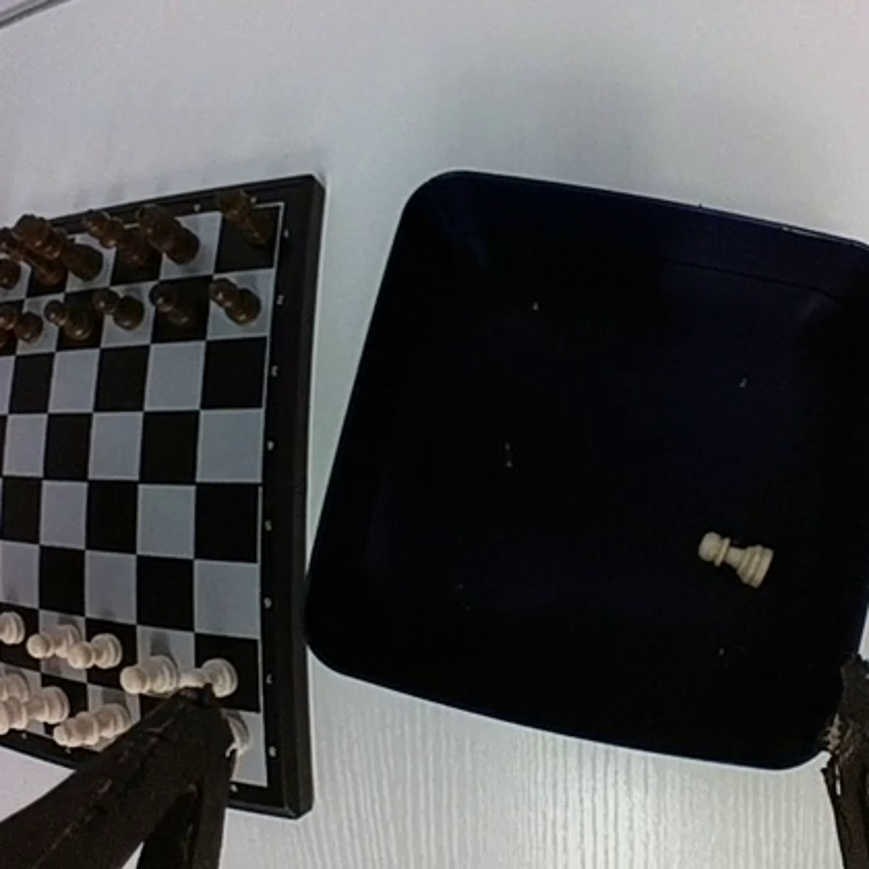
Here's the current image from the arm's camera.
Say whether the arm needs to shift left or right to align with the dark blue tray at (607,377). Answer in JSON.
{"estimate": "right"}
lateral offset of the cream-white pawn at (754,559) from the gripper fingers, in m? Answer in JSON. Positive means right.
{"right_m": 0.086}
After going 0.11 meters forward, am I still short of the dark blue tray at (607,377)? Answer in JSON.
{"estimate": true}
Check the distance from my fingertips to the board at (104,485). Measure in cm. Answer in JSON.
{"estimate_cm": 27.2}
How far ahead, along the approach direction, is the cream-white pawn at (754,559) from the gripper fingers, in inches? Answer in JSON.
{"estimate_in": 5.2}
